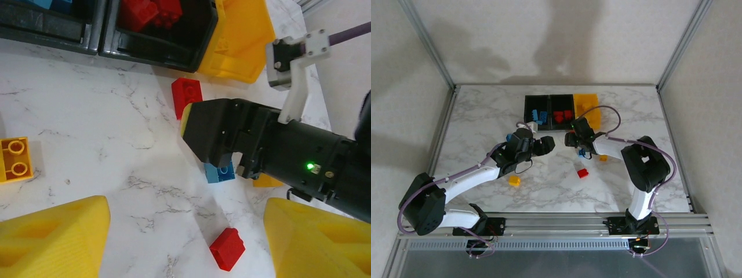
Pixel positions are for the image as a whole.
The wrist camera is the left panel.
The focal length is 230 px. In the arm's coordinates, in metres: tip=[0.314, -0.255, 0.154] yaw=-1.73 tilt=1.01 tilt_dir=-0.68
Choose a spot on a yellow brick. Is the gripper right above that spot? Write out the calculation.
Yellow brick: pixel (14, 159)
Going straight down, the gripper lands at: (90, 208)
Offset right in the image ~ -0.063 m
Offset up in the image ~ 0.032 m
Image right, in the arm's axes = (cos(yaw), sin(yaw)) = (cos(-1.73), sin(-1.73)) = (-0.159, -0.987)
Image up, in the arm's axes = (-sin(yaw), cos(yaw)) = (0.987, -0.159)
Move = offset right * image right + offset up * image up = -0.063 * (-0.159, -0.987) + 0.032 * (0.987, -0.159) = (0.042, 0.057) m
Goal = tip + move = (0.314, -0.255) + (0.042, 0.057) = (0.356, -0.198) m
Distance to move = sqrt(0.042**2 + 0.057**2) = 0.071 m
Lined up (within 0.02 m)? 0.071 >= 0.02, so no
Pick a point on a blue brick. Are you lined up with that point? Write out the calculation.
Blue brick: pixel (220, 172)
Going straight down, the gripper lands at: (90, 208)
Offset right in the image ~ 0.143 m
Offset up in the image ~ 0.044 m
Image right, in the arm's axes = (cos(yaw), sin(yaw)) = (cos(-1.73), sin(-1.73)) = (-0.159, -0.987)
Image up, in the arm's axes = (-sin(yaw), cos(yaw)) = (0.987, -0.159)
Move = offset right * image right + offset up * image up = 0.143 * (-0.159, -0.987) + 0.044 * (0.987, -0.159) = (0.021, -0.148) m
Goal = tip + move = (0.314, -0.255) + (0.021, -0.148) = (0.335, -0.403) m
Distance to move = sqrt(0.021**2 + (-0.148)**2) = 0.149 m
Lined up (within 0.02 m)? 0.149 >= 0.02, so no
